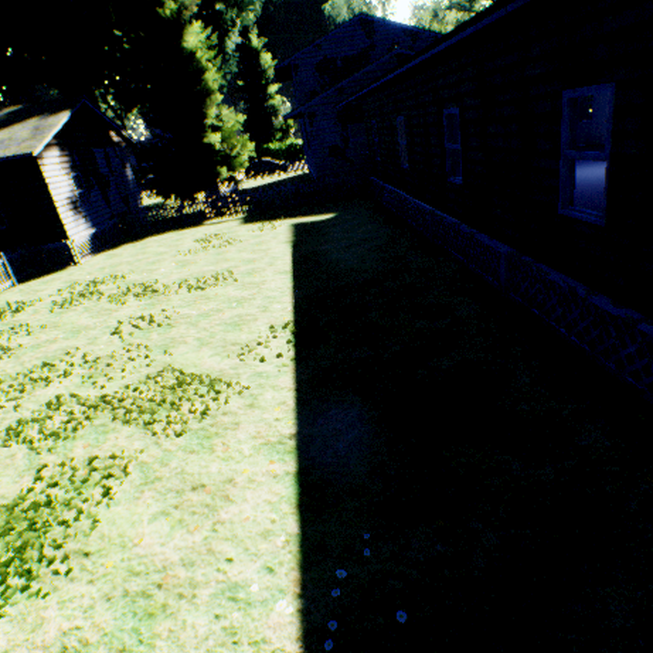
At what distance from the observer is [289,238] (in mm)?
17414

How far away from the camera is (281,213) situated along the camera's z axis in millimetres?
23493

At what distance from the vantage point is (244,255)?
1608 centimetres

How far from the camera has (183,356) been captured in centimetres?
901

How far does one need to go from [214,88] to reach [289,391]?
24195 mm

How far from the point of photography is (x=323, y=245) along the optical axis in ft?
50.7

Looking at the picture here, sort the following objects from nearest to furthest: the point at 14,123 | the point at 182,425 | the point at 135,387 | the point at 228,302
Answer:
the point at 182,425 → the point at 135,387 → the point at 228,302 → the point at 14,123

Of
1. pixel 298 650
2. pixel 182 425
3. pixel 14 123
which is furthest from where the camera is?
pixel 14 123

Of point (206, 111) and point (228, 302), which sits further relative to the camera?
point (206, 111)

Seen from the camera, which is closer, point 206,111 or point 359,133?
point 206,111

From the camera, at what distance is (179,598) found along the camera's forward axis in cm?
413

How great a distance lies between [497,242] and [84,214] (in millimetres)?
18844

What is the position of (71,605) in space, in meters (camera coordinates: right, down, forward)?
(-2.34, 2.57, 4.28)

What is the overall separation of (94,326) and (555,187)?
10743mm

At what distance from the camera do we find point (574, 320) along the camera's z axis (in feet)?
24.7

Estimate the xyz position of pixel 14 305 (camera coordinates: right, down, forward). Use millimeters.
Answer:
(-10040, -711, 15068)

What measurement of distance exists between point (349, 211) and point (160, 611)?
18462 millimetres

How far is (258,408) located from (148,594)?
9.54 feet

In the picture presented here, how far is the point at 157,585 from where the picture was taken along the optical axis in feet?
14.1

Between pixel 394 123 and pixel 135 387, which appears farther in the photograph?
pixel 394 123

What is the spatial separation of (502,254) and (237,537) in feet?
22.5

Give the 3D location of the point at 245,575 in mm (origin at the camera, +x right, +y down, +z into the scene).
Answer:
(-732, 2290, 4214)

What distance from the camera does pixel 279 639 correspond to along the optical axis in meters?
3.62
